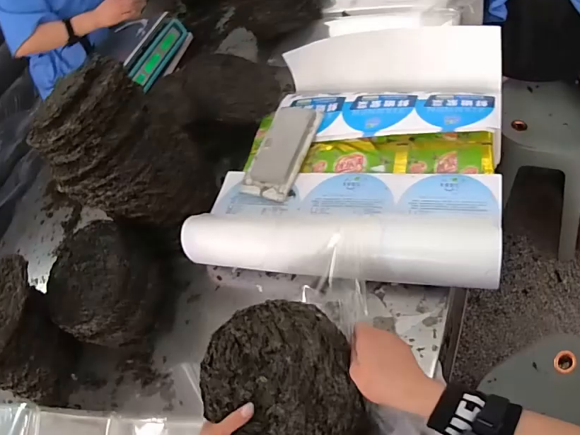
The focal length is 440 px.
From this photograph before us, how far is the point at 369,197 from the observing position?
2.182 feet

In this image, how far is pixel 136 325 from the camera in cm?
66.6

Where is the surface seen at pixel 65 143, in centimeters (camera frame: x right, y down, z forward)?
(-34.0, -10.8, 58.7)

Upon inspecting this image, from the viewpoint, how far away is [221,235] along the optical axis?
645mm

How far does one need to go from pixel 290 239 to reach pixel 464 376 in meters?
0.83

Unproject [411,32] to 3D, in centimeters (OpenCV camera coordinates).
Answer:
(21.6, -33.5, 71.4)

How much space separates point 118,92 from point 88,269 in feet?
0.93

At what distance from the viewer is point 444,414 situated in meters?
0.35

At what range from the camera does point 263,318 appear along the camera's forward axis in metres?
0.50

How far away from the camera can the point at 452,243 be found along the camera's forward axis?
53.2cm

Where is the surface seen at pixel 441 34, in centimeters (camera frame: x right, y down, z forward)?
(27.2, -33.4, 70.8)

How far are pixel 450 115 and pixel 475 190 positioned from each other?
5.38 inches

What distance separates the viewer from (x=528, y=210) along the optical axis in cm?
140.2

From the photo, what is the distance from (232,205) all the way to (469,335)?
0.85 m

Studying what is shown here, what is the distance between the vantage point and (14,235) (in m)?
1.03

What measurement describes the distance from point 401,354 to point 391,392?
0.143 feet

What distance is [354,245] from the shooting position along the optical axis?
56.4cm
